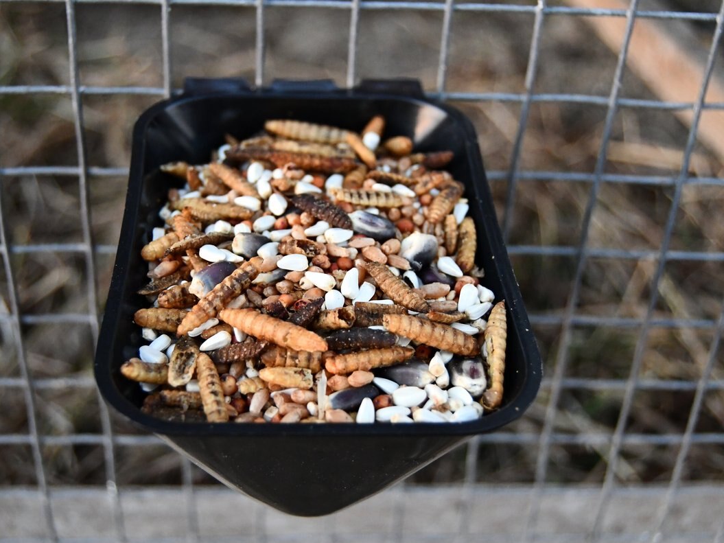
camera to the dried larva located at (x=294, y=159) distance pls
approximately 11.1 inches

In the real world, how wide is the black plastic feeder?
approximately 3.0 inches

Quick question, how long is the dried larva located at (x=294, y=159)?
approximately 1.1 inches

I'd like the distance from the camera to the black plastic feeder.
approximately 9.2 inches

